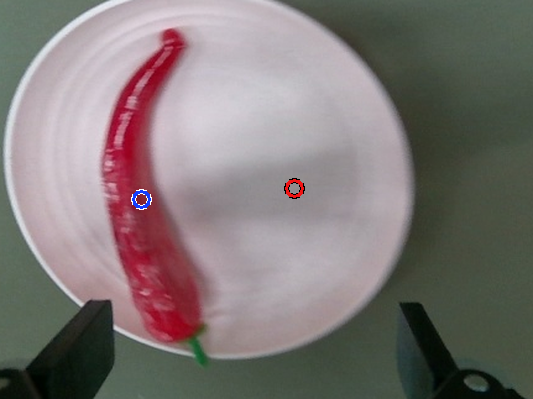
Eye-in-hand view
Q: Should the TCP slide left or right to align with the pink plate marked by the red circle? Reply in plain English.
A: Right.
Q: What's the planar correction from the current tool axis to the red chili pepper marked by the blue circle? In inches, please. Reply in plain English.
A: 2.5 inches to the left and 0.8 inches up in the gripper's own frame.
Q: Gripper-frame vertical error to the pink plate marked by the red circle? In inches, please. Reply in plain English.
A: Looks like 1.0 inches up.
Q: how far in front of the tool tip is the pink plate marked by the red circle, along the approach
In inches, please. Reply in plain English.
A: Around 3.4 inches to go.
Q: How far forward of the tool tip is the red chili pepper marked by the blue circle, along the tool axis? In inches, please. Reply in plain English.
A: Something like 3.0 inches.
